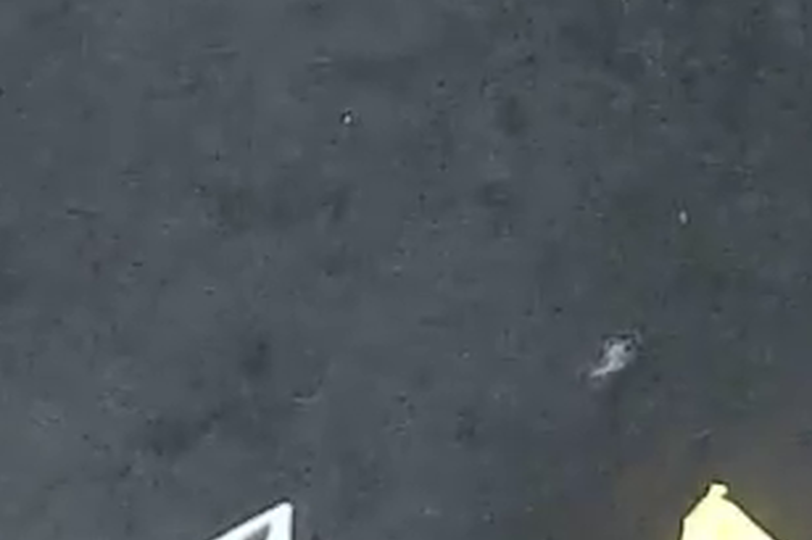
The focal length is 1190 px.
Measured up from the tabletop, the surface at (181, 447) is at 0.000 m.
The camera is 0.182 m above the tabletop.
